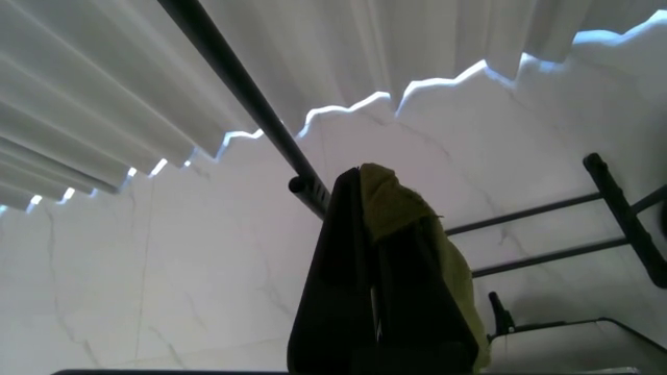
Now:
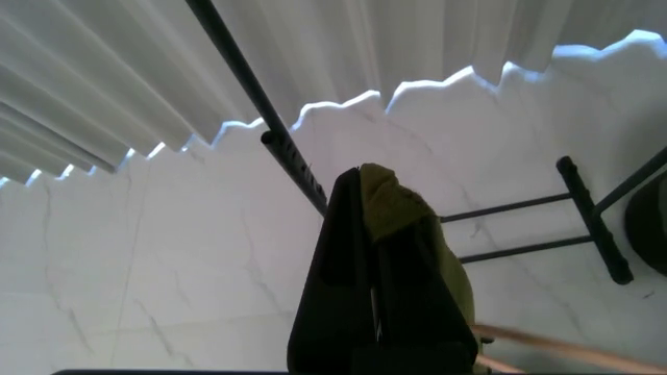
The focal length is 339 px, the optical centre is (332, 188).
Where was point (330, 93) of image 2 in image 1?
[336, 96]
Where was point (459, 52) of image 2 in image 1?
[471, 46]
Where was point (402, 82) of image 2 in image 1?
[412, 82]
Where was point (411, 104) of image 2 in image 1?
[422, 105]
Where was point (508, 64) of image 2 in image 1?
[523, 55]
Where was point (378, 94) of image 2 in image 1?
[388, 95]
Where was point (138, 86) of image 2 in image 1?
[134, 106]
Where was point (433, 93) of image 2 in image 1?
[444, 91]
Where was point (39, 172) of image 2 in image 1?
[39, 198]
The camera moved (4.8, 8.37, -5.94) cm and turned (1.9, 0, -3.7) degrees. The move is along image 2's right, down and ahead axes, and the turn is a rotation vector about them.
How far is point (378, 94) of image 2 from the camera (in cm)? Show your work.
Same point in image 1: (388, 95)
Lens distortion: small
Corrected for the turn = (388, 95) rotated by (-1.9, 0, 3.7) degrees = (393, 111)
Shift in y = 111 - 94 = 17 px
Pixels from centre = 111 - 188 = -77 px
Depth = (focal length * move down - pixels from centre * move ahead) / shift = (339 * 8.37 - (-77) * (-5.94)) / 17 = (2837.43 - 457.38) / 17 = 2380.05 / 17 = 140.0 cm
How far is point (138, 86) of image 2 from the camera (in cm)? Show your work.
Same point in image 1: (134, 106)
Lens distortion: small
Corrected for the turn = (134, 106) rotated by (-1.9, 0, 3.7) degrees = (141, 105)
Shift in y = 105 - 86 = 19 px
Pixels from centre = 105 - 188 = -83 px
Depth = (focal length * move down - pixels from centre * move ahead) / shift = (339 * 8.37 - (-83) * (-5.94)) / 19 = (2837.43 - 493.02) / 19 = 2344.41 / 19 = 123.4 cm
